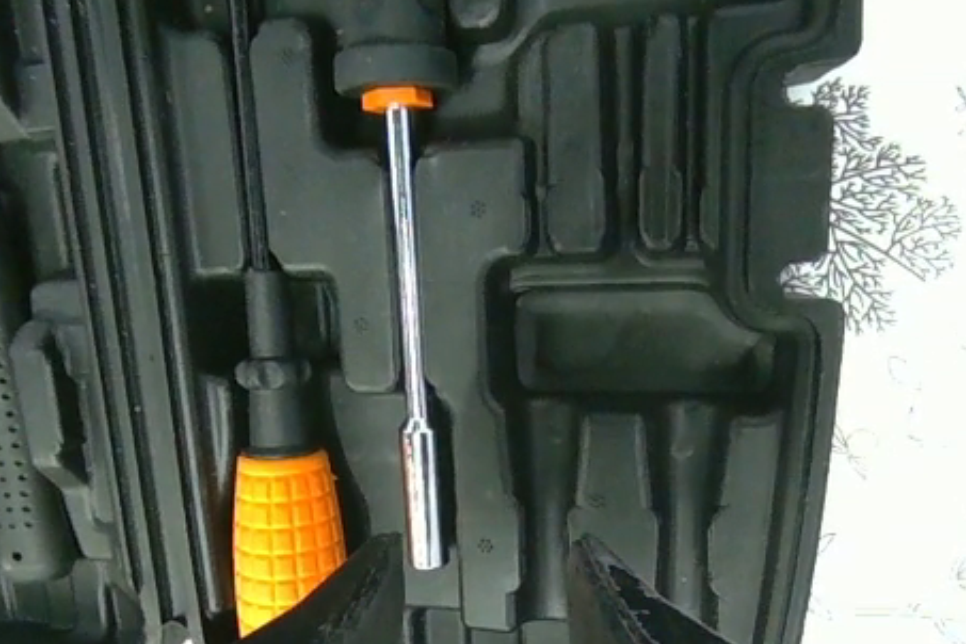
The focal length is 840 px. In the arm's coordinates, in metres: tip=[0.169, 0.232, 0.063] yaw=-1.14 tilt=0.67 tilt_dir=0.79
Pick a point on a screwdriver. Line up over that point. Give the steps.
Screwdriver: pixel (391, 65)
Where the gripper would land: (532, 492)
Gap right in the picture ≈ -0.025 m
Gap up in the picture ≈ 0.087 m
Picture right, in the arm's axes = (cos(yaw), sin(yaw)) = (cos(-1.14), sin(-1.14)) = (0.418, -0.909)
Picture up, in the arm's axes = (-sin(yaw), cos(yaw)) = (0.909, 0.418)
Move = gap right * picture right + gap up * picture up = -0.025 * (0.418, -0.909) + 0.087 * (0.909, 0.418) = (0.069, 0.059) m
Target = tip + move = (0.169, 0.232) + (0.069, 0.059) = (0.238, 0.291) m
Length of the move = sqrt(0.069^2 + 0.059^2) = 0.091 m
Already lined up (within 0.02 m)? 0.091 >= 0.02, so no
